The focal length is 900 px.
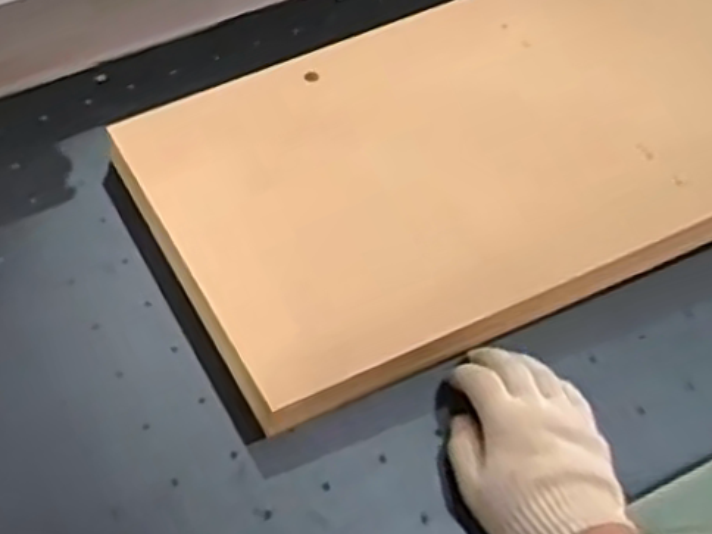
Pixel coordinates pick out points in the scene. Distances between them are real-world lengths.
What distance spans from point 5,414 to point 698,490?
4.592 ft

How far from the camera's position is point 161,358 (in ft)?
2.396

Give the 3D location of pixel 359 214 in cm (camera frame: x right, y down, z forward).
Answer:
(-0.2, -4.9, 83.8)

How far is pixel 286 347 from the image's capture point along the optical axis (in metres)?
0.752

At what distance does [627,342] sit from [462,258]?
14.0cm

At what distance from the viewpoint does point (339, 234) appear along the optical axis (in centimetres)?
82.3

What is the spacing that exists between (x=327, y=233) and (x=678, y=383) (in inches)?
11.49

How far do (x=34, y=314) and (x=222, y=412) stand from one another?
178 mm

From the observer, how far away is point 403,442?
741mm

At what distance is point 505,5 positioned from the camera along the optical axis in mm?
969

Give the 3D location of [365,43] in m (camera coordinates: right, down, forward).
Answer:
(0.006, -0.219, 0.900)

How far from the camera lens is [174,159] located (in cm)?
79.3

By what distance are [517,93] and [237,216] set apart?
1.024ft

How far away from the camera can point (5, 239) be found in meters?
0.760

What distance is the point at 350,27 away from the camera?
102.6 centimetres

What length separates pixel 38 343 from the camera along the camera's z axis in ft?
2.366

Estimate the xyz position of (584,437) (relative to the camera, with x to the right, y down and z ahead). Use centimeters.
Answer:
(14.9, 11.7, 72.3)

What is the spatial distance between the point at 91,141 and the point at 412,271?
1.047 ft
